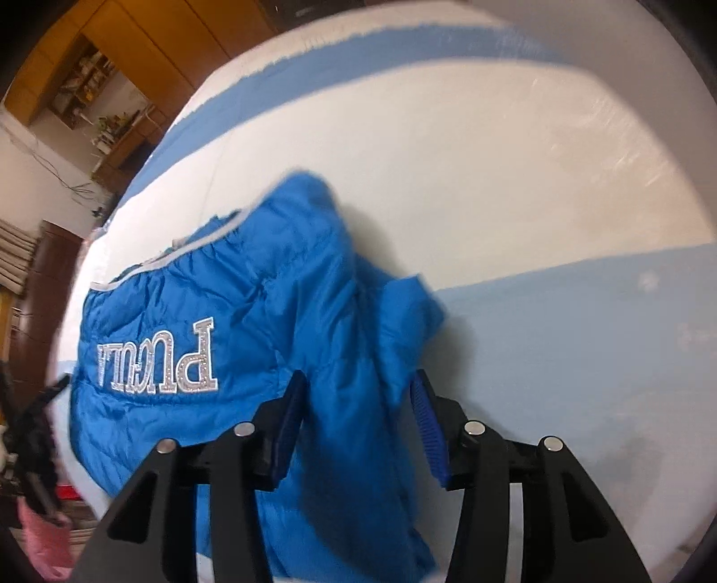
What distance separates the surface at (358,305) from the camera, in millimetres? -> Approximately 133 millimetres.
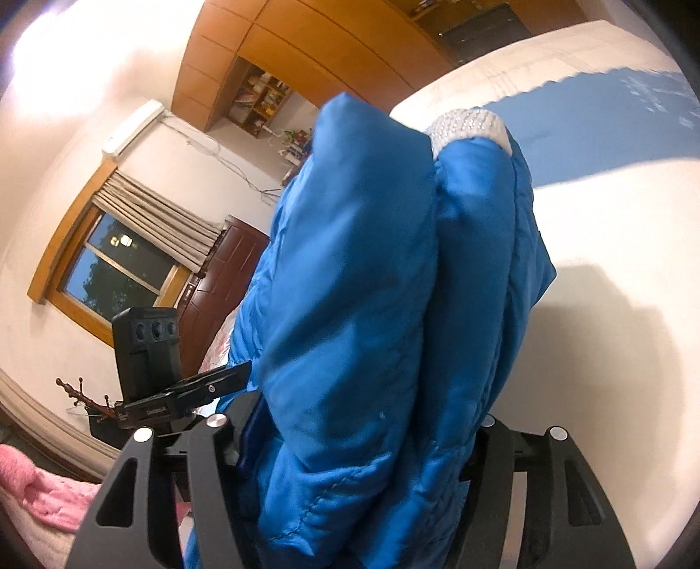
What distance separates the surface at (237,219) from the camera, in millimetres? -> Approximately 2550 millimetres.
